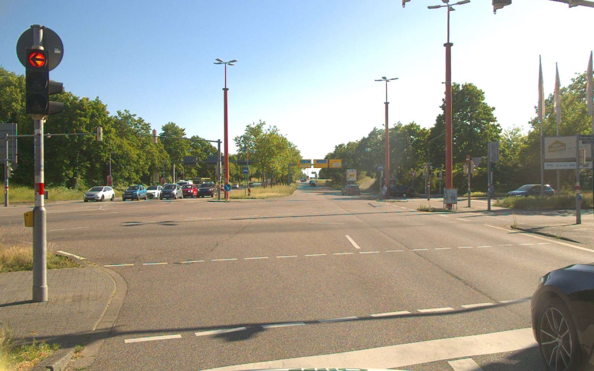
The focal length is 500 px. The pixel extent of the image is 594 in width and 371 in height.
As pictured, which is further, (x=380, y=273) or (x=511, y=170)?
(x=511, y=170)

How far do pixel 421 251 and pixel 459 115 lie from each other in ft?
186

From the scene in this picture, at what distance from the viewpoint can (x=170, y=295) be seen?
7165 millimetres

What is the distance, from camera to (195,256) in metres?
10.8

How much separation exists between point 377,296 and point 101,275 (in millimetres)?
4802

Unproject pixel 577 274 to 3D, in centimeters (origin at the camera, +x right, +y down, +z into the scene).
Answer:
(223, 71, 404)

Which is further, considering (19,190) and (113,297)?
(19,190)

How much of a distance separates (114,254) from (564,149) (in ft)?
107

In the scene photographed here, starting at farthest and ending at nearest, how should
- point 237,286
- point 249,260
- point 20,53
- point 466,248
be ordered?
point 466,248 → point 249,260 → point 237,286 → point 20,53

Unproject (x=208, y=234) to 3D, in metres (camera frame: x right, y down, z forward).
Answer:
(-2.86, 1.51, 15.30)

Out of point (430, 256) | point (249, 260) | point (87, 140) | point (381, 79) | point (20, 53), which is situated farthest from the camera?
point (87, 140)

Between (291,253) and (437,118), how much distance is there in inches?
2473

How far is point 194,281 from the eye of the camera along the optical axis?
810cm

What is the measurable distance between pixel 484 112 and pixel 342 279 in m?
64.5

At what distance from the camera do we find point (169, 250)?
11752mm

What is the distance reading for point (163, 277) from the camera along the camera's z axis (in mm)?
8507

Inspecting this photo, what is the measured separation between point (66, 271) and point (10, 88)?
7984cm

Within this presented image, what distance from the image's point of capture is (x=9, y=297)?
6875 millimetres

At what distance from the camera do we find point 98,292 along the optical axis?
735 centimetres

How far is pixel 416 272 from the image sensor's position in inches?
358

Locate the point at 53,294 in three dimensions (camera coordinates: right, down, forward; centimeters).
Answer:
(-352, 151, 706)

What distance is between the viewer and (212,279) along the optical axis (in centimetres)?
837

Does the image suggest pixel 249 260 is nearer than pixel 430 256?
Yes
